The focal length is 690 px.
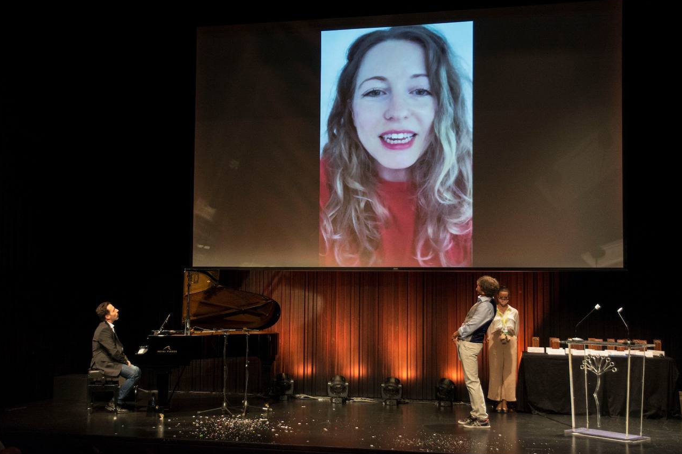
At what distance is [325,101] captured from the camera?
322 inches

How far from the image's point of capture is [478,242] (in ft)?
25.1

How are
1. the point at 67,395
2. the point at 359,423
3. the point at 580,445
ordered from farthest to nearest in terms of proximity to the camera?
1. the point at 67,395
2. the point at 359,423
3. the point at 580,445

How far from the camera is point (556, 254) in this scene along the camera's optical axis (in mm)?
7433

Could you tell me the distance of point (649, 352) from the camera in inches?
273

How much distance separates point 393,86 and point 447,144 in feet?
3.02

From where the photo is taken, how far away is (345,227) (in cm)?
802

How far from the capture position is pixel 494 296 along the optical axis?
6.48m

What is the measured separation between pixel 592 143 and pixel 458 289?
2.22 meters

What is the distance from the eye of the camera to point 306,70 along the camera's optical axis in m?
8.25

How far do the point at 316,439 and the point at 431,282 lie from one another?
304 cm

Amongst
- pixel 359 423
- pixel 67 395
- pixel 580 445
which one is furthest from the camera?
pixel 67 395

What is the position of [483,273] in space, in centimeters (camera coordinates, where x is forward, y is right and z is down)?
(800, 166, 54)

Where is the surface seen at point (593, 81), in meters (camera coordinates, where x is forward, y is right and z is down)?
(7.46, 2.74, -1.58)

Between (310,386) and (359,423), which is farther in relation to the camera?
(310,386)

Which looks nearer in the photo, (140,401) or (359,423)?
(359,423)

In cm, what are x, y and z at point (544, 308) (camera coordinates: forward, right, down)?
(789, 234, 93)

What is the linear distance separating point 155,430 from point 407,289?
3.44 metres

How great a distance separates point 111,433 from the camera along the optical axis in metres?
5.91

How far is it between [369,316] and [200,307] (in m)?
2.17

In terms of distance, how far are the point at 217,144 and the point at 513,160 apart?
353 cm

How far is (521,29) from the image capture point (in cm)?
764

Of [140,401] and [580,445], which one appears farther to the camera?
[140,401]
